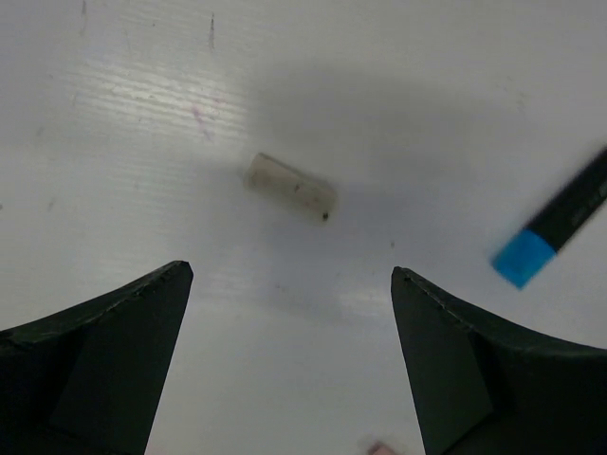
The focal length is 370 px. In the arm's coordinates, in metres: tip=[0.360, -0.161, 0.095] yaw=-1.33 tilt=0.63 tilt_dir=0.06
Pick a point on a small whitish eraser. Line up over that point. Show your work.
Small whitish eraser: at (302, 193)
Where the gripper would land: (276, 223)
Gap right in the image ≈ 0.015 m
Gap up in the image ≈ 0.019 m
Image right, in the arm's axes = (cos(yaw), sin(yaw)) = (cos(-1.33), sin(-1.33)) = (0.238, -0.971)
Image up, in the arm's axes = (-sin(yaw), cos(yaw)) = (0.971, 0.238)
Move = gap right · image right + gap up · image up = 0.015 · (0.238, -0.971) + 0.019 · (0.971, 0.238) = (0.022, -0.010) m
Goal = tip + move = (0.360, -0.161) + (0.022, -0.010) = (0.382, -0.171) m
Length of the move = √(0.022² + (-0.010)²) = 0.024 m
Lined up already (within 0.02 m)? 0.024 ≥ 0.02, so no
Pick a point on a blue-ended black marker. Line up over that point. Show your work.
Blue-ended black marker: at (544, 236)
Where the gripper would land: (276, 223)
Gap right in the image ≈ 0.167 m
Gap up in the image ≈ -0.008 m
Image right, in the arm's axes = (cos(yaw), sin(yaw)) = (cos(-1.33), sin(-1.33)) = (0.238, -0.971)
Image up, in the arm's axes = (-sin(yaw), cos(yaw)) = (0.971, 0.238)
Move = gap right · image right + gap up · image up = 0.167 · (0.238, -0.971) + (-0.008) · (0.971, 0.238) = (0.032, -0.164) m
Goal = tip + move = (0.360, -0.161) + (0.032, -0.164) = (0.392, -0.325) m
Length of the move = √(0.032² + (-0.164)²) = 0.167 m
Lined up already (within 0.02 m)? 0.167 ≥ 0.02, so no
